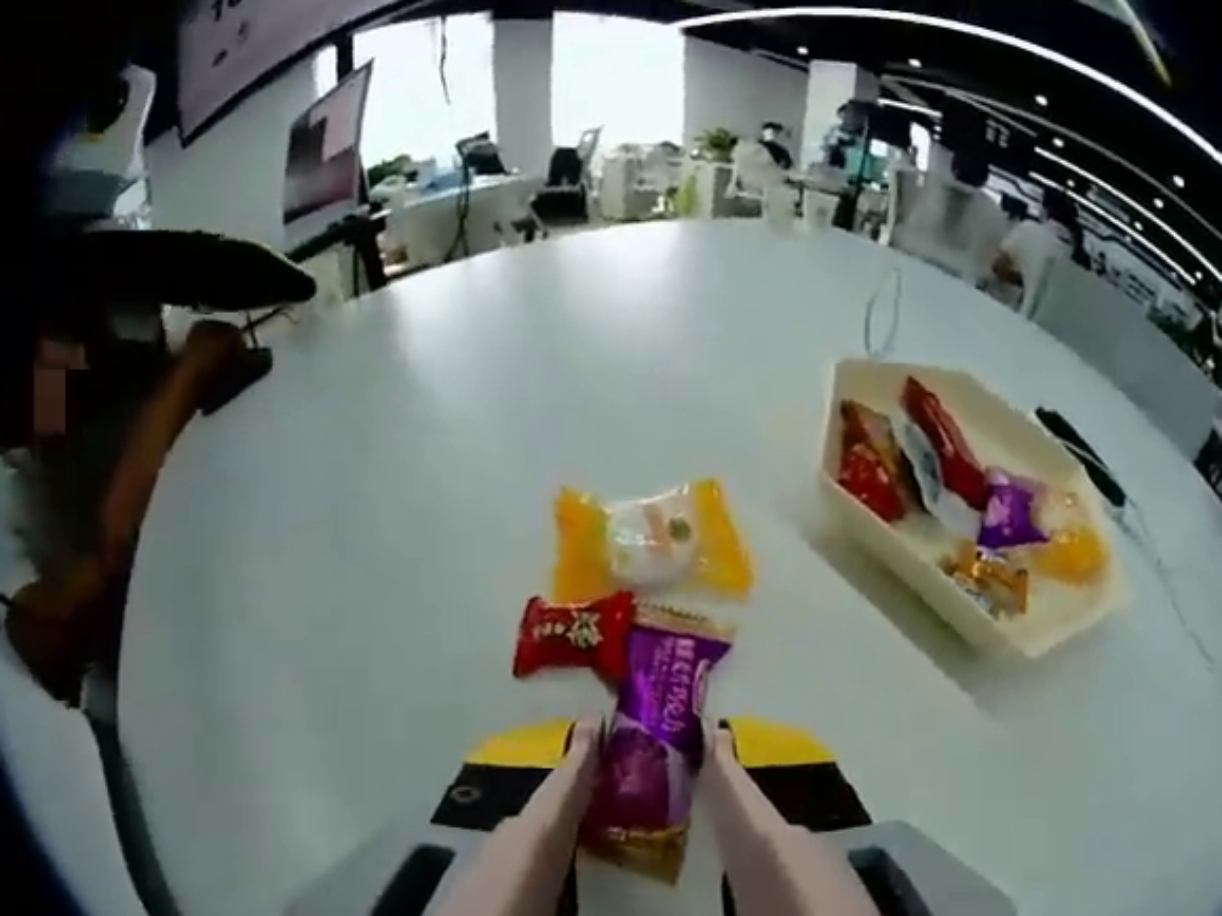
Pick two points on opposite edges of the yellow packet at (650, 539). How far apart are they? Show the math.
Actual size ≈ 7.1 cm
Edges: (557, 541), (738, 539)
Size in the image = √((738 − 557)² + (541 − 539)²) = 181 px
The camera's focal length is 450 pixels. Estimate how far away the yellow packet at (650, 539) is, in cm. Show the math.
Distance = focal length × actual size / size in the image = 450 × 7.1 / 181 = 17.7 cm
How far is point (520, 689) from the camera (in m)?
0.141
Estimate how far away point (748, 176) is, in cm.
248.9
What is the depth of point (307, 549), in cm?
17.5
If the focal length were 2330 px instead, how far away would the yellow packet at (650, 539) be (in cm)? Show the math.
Distance = focal length × actual size / size in the image = 2330 × 7.1 / 181 = 91.4 cm
